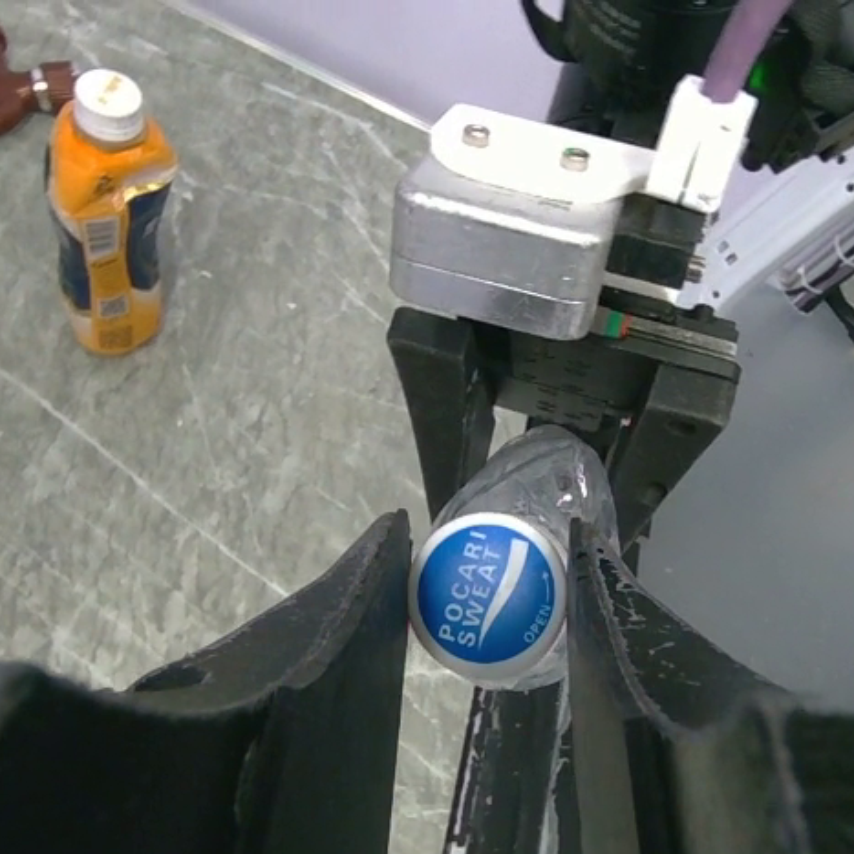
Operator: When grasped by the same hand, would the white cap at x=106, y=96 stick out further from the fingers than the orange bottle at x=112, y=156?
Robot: no
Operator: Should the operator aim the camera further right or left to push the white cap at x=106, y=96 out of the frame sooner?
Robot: right
